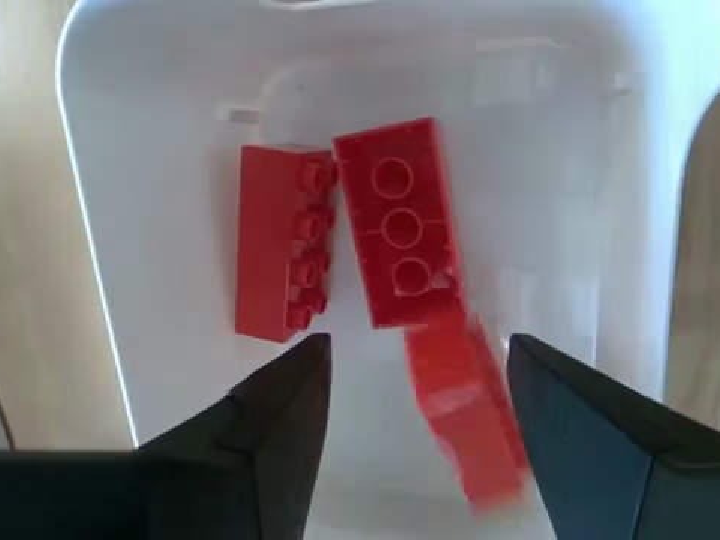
Query: Does nudging the small red studded plastic brick at (455, 369) on its right side, as the camera sees it, move it farther or closer, relative to the red block at (287, 173)?
Result: closer
Query: Trimming the image upward from its lower edge, which of the red block at (287, 173) or the small red studded plastic brick at (455, 369) is the first to be trimmed off?
Result: the small red studded plastic brick
Query: Cutting away the image from the bottom up, is the red block at (287, 173) gone before the small red studded plastic brick at (455, 369)?
Result: no
Query: If a line-scan sensor read this frame column by column starting from the right edge, which would it capture first, the red block at (287, 173) or the small red studded plastic brick at (455, 369)?
Result: the small red studded plastic brick
Query: A person stands in front of the camera, facing it. Which of their hands, right or left, is farther from the white tray at (567, 87)?
Result: right
